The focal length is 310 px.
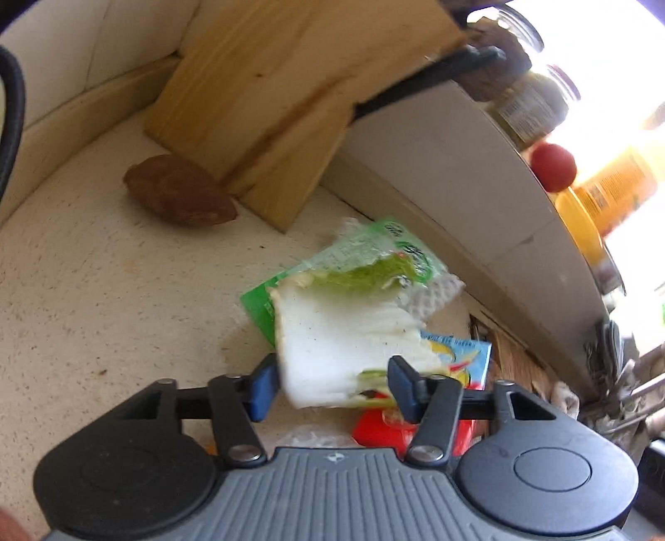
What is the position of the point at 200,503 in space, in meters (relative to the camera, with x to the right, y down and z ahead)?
(-0.025, 0.040, 0.044)

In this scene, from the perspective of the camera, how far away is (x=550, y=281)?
1.238ft

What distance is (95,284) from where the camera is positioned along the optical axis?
0.133m

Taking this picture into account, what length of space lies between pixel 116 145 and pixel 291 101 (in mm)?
142

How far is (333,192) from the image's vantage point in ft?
1.020

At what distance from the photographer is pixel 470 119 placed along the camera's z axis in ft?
0.813

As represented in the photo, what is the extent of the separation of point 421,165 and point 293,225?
0.482ft

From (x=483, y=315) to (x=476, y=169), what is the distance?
8.14 inches

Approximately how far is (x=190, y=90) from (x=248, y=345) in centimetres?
17.8

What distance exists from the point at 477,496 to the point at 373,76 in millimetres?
188

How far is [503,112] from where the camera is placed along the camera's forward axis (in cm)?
26.5

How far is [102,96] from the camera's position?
142mm

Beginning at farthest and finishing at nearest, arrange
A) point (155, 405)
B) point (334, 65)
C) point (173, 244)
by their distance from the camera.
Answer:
point (173, 244), point (334, 65), point (155, 405)

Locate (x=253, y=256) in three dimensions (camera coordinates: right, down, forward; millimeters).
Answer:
(-57, -22, 212)

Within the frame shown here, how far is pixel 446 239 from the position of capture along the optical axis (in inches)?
13.56

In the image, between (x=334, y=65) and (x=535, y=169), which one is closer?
(x=334, y=65)

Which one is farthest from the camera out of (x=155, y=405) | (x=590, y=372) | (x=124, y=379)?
(x=590, y=372)

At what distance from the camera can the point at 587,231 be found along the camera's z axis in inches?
11.96

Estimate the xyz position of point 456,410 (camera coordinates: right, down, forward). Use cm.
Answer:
(3.3, 3.3, 7.6)

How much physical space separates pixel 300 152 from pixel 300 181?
0.024 m

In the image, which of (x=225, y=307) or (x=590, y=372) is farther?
(x=590, y=372)

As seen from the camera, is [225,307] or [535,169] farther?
[535,169]

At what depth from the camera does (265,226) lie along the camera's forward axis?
0.233m
